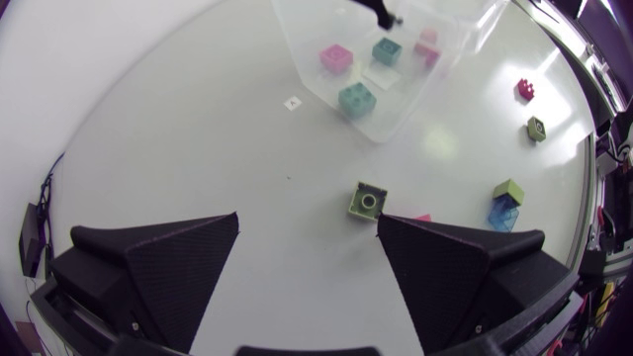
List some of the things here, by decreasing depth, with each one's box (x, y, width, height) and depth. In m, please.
1. small white paper label: [284, 96, 18, 15]; 0.271 m
2. teal toy block: [348, 182, 40, 40]; 0.204 m

